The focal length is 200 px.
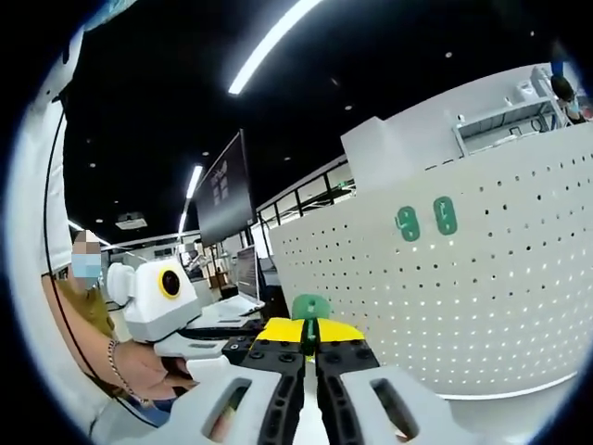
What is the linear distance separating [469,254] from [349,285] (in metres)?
0.198

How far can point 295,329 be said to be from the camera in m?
0.094

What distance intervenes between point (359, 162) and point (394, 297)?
2.812 m

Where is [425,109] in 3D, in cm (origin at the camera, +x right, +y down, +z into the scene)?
(162.5, -161.5, 195.9)

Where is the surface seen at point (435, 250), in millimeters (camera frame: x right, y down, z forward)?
(158, 28, 202)

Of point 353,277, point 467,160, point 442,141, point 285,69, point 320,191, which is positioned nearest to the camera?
point 467,160

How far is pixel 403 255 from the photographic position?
23.7 cm

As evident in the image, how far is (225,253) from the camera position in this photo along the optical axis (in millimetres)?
4188

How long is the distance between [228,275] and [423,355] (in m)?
4.301

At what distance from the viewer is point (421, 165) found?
2204 millimetres

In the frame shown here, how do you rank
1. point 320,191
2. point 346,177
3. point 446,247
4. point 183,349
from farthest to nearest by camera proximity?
point 320,191, point 346,177, point 446,247, point 183,349

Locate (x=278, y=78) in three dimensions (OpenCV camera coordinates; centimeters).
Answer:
(-32.5, -170.3, 174.2)

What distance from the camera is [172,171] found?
2733 mm

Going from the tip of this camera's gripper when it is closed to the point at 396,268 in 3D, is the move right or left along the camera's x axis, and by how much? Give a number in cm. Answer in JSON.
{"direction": "right", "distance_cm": 11.2}

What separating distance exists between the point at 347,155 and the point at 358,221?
2901 mm

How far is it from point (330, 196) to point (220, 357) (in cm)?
408.0

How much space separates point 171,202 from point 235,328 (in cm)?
479.2

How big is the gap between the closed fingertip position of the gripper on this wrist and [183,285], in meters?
0.130

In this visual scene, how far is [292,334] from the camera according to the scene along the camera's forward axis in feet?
0.284

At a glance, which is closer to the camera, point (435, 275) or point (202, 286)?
point (435, 275)

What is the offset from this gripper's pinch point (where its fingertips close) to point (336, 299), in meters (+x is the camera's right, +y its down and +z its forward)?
(0.044, 0.078, 0.215)

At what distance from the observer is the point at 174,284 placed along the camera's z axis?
5.54 inches

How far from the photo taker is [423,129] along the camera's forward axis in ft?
6.767

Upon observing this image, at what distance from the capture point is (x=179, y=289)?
14.4 cm

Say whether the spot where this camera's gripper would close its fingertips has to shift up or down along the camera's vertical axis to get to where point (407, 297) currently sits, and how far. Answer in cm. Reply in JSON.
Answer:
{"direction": "down", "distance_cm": 4.2}

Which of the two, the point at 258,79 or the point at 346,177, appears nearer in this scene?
the point at 258,79

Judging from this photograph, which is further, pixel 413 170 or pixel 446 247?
pixel 413 170
